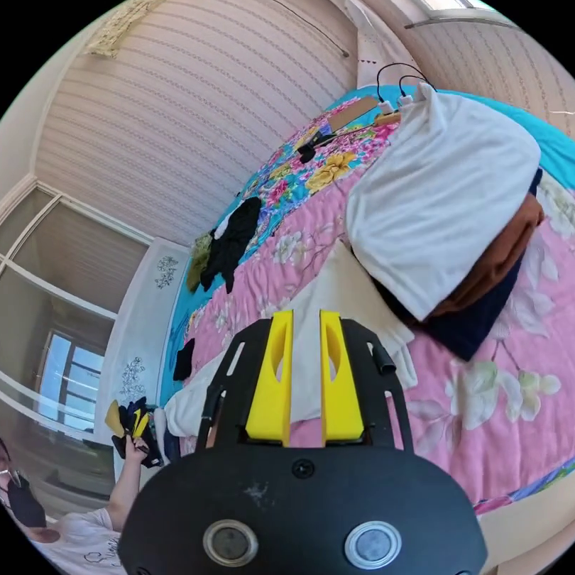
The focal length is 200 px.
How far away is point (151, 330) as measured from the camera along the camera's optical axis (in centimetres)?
155.1

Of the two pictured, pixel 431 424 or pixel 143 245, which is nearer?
pixel 431 424

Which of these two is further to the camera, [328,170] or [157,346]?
[157,346]

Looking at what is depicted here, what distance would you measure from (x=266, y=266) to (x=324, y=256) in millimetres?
284

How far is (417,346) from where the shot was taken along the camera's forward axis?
0.270 meters

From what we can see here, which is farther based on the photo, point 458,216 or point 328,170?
point 328,170

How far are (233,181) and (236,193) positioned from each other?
0.132m

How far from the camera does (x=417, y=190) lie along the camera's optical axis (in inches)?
8.88

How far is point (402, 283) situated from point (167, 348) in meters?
1.893

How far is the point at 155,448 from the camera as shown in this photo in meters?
0.721

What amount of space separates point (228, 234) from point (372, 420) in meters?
1.283

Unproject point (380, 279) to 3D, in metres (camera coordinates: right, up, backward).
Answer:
(0.113, 0.012, -0.228)

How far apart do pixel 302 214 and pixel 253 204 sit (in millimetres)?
581

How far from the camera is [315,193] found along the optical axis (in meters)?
0.746

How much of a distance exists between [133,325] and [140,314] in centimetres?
12.9

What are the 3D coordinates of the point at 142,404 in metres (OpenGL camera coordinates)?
(-0.861, -0.639, -0.851)

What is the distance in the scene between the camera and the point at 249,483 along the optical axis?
0.035 meters

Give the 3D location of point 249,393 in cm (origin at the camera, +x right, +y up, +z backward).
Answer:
(-1.5, -3.9, -6.8)

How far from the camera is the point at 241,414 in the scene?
0.196ft

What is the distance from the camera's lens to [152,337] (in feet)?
4.996

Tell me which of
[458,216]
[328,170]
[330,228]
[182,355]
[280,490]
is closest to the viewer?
[280,490]

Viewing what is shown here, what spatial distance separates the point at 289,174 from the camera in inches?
41.78

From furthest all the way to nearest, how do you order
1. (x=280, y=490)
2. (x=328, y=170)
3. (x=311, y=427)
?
(x=328, y=170) > (x=311, y=427) > (x=280, y=490)
